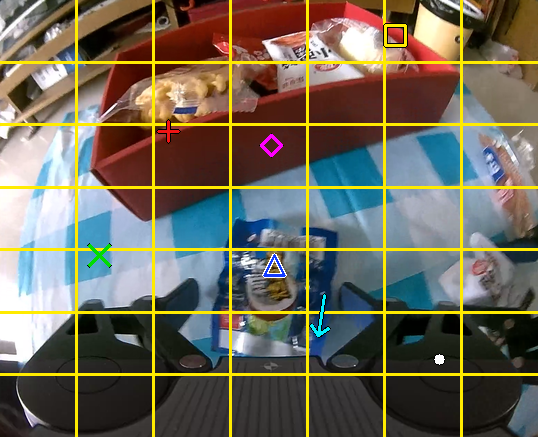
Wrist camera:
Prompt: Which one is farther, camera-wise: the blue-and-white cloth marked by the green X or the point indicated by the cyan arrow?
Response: The blue-and-white cloth marked by the green X.

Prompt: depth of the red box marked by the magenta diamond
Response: 160 millimeters.

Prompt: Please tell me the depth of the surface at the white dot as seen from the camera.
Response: 52 millimeters.

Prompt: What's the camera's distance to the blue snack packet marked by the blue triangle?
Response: 142 millimeters.

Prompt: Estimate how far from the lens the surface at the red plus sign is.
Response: 124 millimeters.

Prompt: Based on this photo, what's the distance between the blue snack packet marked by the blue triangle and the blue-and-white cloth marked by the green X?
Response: 141 millimeters.

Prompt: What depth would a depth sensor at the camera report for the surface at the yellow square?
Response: 192 millimeters.

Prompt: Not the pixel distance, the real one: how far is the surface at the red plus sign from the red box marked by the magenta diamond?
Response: 65 millimeters.

